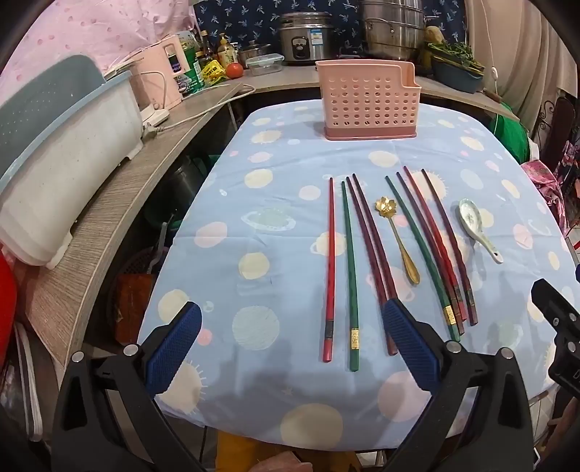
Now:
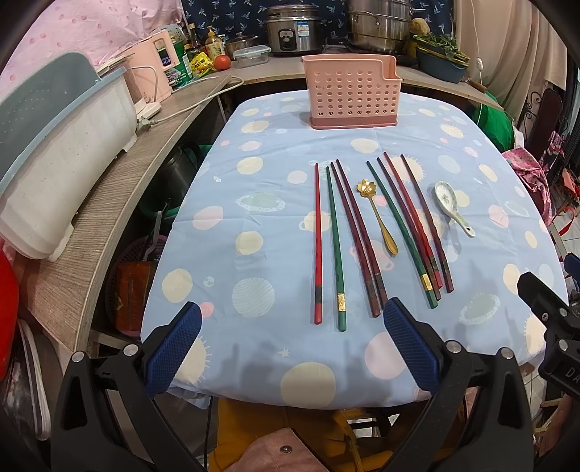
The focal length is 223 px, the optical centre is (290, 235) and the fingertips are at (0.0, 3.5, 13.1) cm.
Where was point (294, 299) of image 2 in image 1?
[302, 332]
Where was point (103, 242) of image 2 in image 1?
[98, 255]
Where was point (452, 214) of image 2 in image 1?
[478, 235]
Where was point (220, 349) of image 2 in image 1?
[217, 380]
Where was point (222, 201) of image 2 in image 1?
[226, 217]
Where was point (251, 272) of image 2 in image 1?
[255, 299]
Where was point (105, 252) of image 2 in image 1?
[99, 266]
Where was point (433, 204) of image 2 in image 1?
[457, 224]
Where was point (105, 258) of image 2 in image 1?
[99, 272]
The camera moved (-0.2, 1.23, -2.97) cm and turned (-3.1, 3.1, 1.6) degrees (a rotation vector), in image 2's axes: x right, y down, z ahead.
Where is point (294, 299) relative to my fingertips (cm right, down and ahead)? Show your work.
In image 1: (302, 332)
Lens distortion: too large to triangulate
Depth: about 22.7 cm
Right of the camera: about 0.4 cm
Down from the camera: about 6.7 cm
From the fingertips = (right, down, depth) - fingertips = (0.4, 6.7, 22.7) - (0.0, 3.5, 13.1) = (0.4, 3.2, 9.6) cm
Would the fingertips close on that exact spot? no
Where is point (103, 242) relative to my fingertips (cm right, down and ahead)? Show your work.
In image 1: (98, 255)
Lens distortion: too large to triangulate
Depth: about 22.1 cm
Right of the camera: about -25.1 cm
Down from the camera: about 0.9 cm
From the fingertips = (right, down, depth) - fingertips = (-25.1, 0.9, 22.1) - (0.0, 3.5, 13.1) = (-25.1, -2.6, 9.0) cm
Would the fingertips close on that exact spot? no
